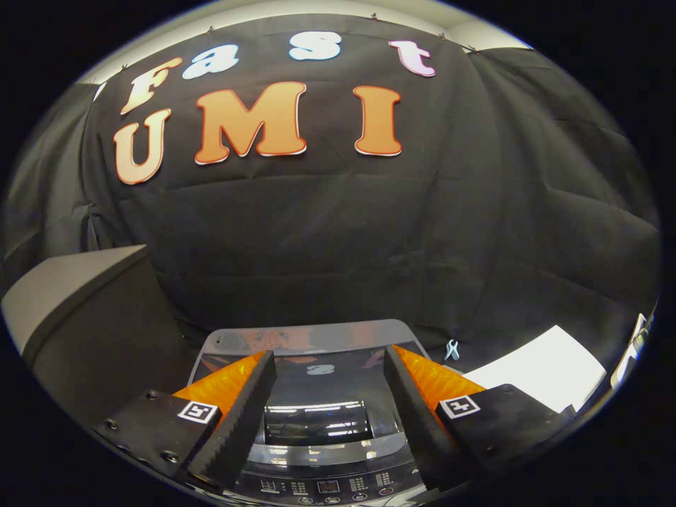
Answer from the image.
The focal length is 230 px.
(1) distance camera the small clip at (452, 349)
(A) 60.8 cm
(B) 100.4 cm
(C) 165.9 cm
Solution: B
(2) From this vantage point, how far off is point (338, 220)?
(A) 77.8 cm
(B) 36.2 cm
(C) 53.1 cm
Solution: A
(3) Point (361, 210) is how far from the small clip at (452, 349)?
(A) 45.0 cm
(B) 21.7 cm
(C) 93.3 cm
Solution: C
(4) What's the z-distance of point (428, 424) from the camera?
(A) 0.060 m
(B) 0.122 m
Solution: A
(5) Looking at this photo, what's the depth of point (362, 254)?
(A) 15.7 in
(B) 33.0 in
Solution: B
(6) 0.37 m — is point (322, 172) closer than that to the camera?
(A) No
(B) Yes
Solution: A
